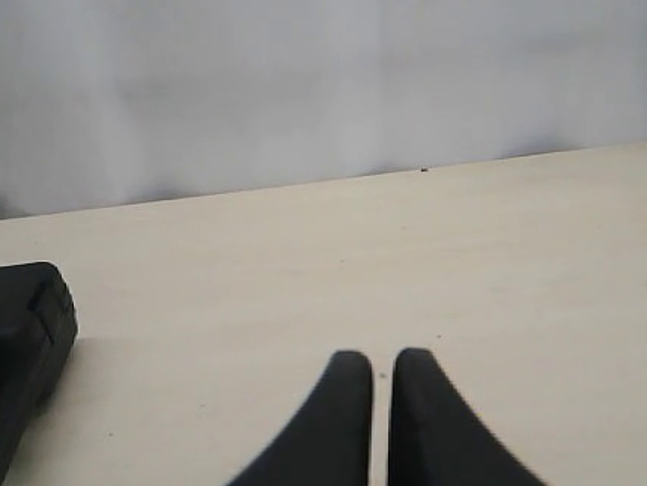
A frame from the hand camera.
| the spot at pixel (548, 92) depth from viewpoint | 0.728 m |
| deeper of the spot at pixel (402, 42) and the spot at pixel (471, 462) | the spot at pixel (402, 42) |
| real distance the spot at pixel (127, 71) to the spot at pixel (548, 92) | 0.405 m |
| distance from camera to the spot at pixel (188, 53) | 0.682 m |
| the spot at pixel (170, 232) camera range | 0.675 m |
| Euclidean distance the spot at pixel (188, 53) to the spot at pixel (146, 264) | 0.199 m |
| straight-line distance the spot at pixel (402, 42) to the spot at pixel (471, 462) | 0.649 m |
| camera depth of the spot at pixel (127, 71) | 0.687 m |
